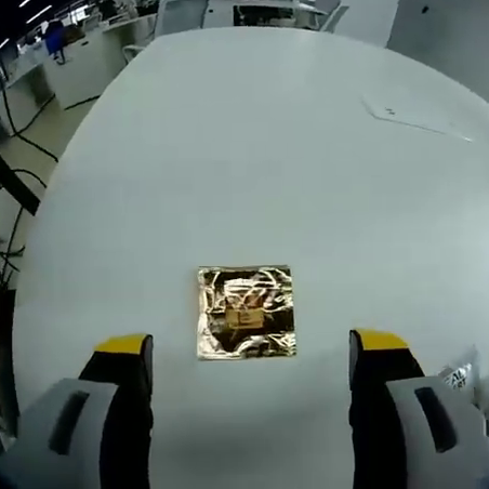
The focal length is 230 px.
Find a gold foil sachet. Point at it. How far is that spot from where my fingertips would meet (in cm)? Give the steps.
Where the fingertips would meet: at (247, 317), depth ≈ 12.4 cm
Gold foil sachet: at (246, 302), depth ≈ 14.6 cm
Ahead = object depth - fingertip depth = 14.6 - 12.4 = 2.2 cm
Right of the fingertips ≈ -0.1 cm
Down from the fingertips ≈ -0.2 cm
Distance = √(ahead² + right² + down²) = √(2.2² + (-0.1)² + (-0.2)²) = 2.2 cm
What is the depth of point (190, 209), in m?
0.182
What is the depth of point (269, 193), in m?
0.190
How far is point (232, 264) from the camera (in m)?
0.160
